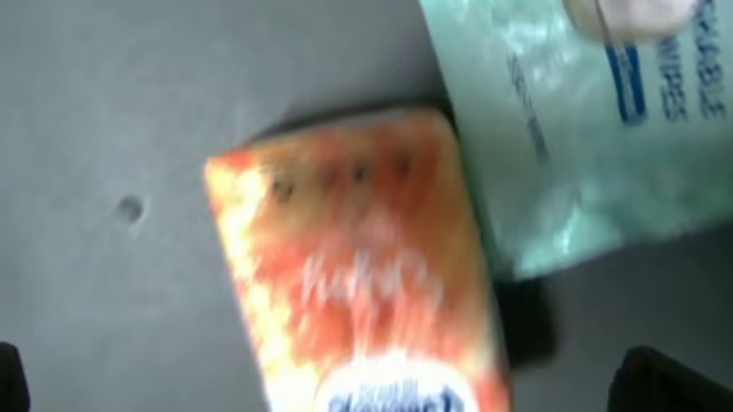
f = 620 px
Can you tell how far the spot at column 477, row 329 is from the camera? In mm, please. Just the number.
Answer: 132
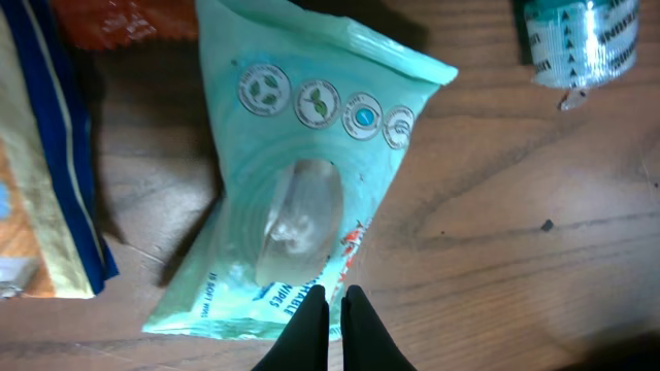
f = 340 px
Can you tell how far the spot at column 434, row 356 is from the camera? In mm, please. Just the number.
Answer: 200
